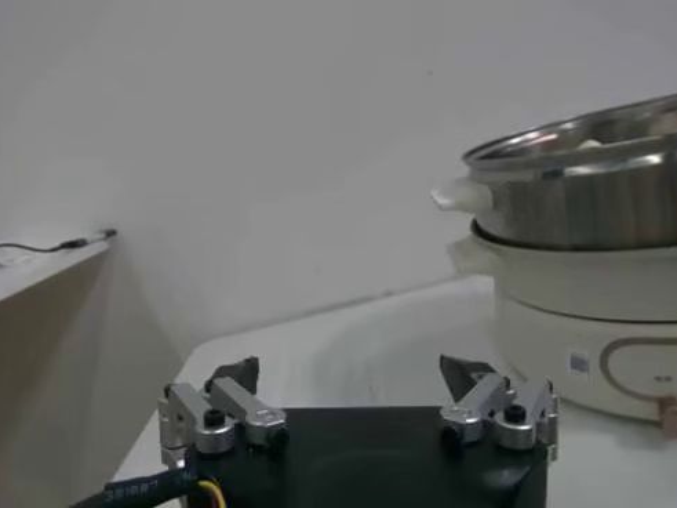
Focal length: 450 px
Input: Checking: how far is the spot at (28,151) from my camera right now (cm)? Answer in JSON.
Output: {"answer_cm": 69.8}
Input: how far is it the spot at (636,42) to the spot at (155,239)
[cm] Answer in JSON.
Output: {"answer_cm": 78.7}
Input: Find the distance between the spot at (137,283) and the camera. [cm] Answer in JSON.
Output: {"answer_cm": 75.0}
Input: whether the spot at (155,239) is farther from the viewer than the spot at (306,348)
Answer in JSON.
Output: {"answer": true}
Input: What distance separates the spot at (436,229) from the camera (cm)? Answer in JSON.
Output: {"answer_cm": 73.0}
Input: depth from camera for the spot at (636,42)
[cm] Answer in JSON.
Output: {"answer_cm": 66.2}
